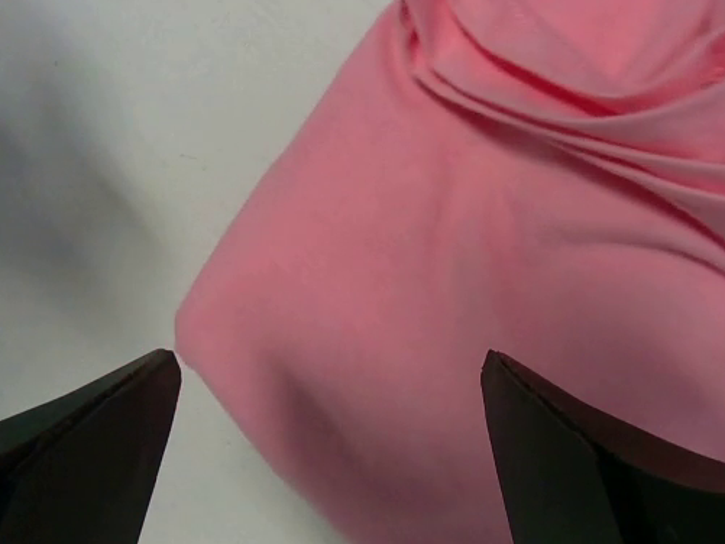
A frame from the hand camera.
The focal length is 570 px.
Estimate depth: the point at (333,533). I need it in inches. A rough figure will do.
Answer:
9 in
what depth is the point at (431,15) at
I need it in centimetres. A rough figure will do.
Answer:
19 cm
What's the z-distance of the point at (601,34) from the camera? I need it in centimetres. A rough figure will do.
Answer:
18 cm
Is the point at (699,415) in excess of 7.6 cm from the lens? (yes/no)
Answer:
yes
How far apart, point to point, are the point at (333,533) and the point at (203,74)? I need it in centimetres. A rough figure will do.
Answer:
20 cm
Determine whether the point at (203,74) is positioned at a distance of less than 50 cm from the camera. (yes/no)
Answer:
yes
